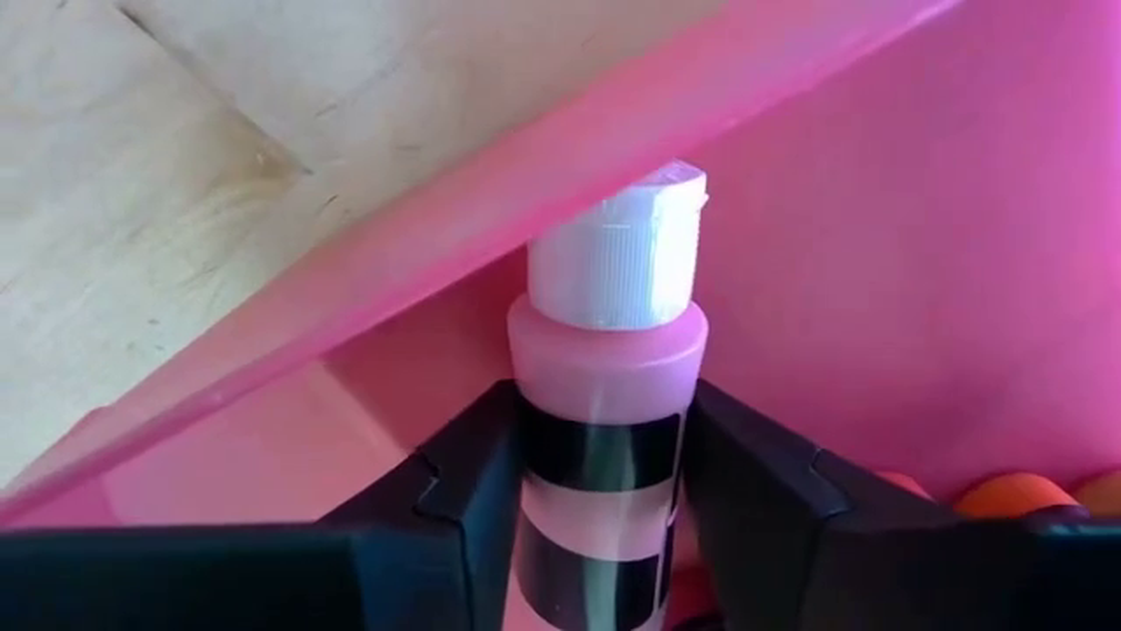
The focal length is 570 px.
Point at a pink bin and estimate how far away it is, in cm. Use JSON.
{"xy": [908, 281], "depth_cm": 11.0}
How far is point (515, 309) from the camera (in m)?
0.090
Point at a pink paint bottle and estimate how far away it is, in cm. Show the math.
Position in the image: (608, 325)
Opposite edges: (524, 396), (692, 396)
Size in pixels = 692 − 524 = 168 px
Physical size ≈ 2.6 cm
Depth = focal length × physical size ÷ size in pixels = 570 × 2.6 ÷ 168 = 8.8 cm
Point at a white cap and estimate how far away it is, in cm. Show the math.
Position in the image: (613, 262)
Opposite edges: (618, 195), (618, 328)
Size in pixels = 328 − 195 = 133 px
Physical size ≈ 1.9 cm
Depth = focal length × physical size ÷ size in pixels = 570 × 1.9 ÷ 133 = 8.1 cm
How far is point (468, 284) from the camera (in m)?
0.099
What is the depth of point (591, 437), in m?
0.085
